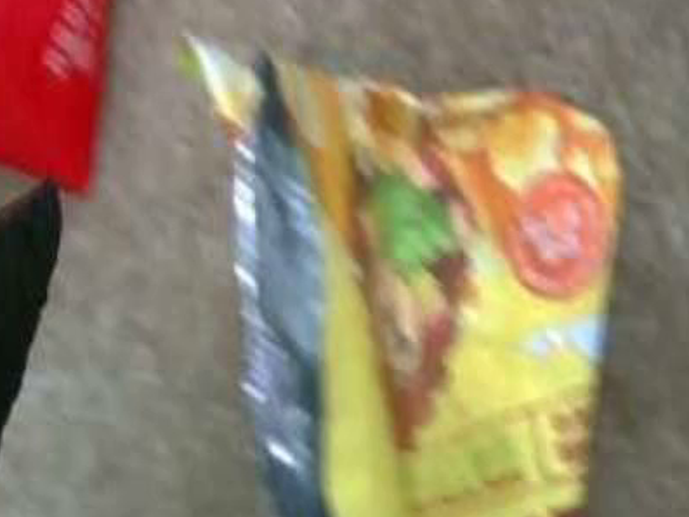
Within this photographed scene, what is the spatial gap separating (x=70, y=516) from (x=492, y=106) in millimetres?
133

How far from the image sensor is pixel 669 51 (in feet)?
0.540

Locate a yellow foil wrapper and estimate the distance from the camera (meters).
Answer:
(452, 373), 0.157 meters

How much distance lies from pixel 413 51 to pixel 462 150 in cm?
3.4

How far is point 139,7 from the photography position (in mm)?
227

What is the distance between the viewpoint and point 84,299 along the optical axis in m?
0.224

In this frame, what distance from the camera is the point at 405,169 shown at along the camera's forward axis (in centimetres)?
16.4

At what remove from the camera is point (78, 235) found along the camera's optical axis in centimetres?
22.7

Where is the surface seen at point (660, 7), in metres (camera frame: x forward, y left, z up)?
(0.166, -0.063, 0.038)

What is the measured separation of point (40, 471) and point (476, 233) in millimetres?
130

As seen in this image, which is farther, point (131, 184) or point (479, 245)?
point (131, 184)

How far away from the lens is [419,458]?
0.512 ft

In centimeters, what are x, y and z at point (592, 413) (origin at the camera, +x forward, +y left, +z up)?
(16.3, -4.7, -2.2)

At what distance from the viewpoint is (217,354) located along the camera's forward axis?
0.203 meters

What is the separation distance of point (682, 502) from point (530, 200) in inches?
1.94

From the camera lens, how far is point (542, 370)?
0.500 ft

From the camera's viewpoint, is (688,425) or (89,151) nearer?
(688,425)
